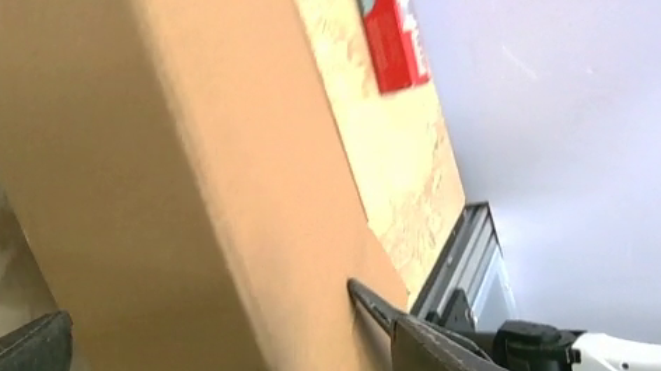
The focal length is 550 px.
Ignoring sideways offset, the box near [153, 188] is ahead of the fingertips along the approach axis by 2.6 centimeters.
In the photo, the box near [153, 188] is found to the left of the gripper.
